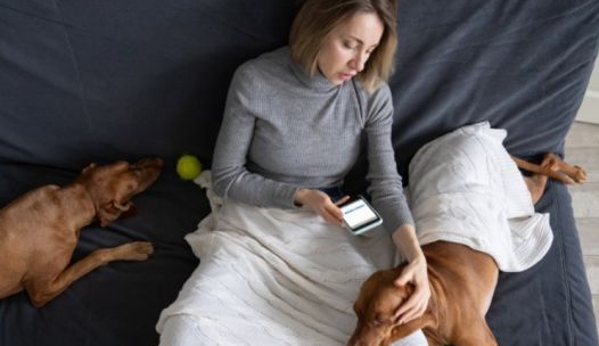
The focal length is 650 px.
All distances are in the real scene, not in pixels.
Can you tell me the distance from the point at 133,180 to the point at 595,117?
5.97ft

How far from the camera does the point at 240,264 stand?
5.53 feet

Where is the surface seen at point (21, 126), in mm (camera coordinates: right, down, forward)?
(-820, -134, 1936)

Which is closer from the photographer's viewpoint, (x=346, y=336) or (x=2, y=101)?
(x=346, y=336)

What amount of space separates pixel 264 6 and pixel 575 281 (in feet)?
3.75

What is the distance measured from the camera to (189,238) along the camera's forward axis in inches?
72.7

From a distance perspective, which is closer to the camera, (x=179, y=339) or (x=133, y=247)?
(x=179, y=339)

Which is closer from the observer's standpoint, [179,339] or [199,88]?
[179,339]

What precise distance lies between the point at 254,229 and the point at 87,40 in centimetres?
66

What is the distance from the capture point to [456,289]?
1.63 meters

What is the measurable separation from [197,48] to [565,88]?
1013 mm

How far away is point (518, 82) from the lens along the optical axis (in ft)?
5.90

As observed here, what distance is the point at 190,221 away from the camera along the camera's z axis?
1955mm

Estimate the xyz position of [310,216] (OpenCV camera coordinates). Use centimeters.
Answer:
(3, 12, 174)

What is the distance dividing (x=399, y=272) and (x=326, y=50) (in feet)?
1.76

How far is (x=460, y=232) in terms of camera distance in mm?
1682

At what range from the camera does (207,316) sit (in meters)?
1.56

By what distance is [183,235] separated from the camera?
1.93 meters

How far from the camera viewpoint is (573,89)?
1816mm

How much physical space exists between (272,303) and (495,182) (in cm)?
70

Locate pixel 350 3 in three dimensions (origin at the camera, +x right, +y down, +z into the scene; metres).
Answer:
(0.11, -0.36, 1.40)
